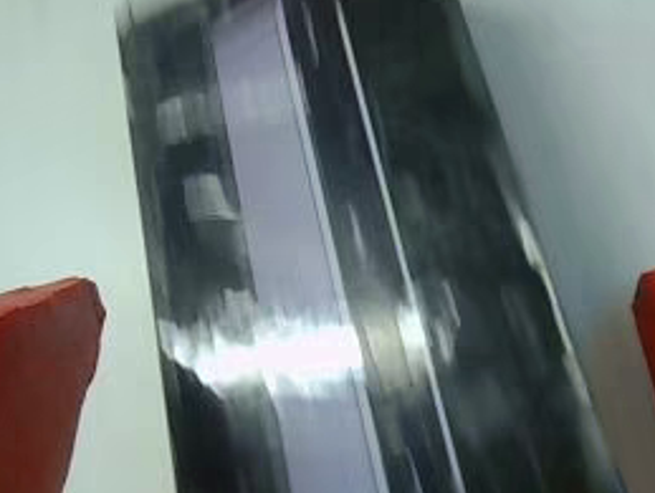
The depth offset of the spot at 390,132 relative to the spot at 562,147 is -2.1 centimeters.
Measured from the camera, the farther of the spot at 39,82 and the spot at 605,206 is the spot at 39,82.
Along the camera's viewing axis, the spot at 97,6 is 17.6 centimeters out.
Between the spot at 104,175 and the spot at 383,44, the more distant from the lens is the spot at 104,175.
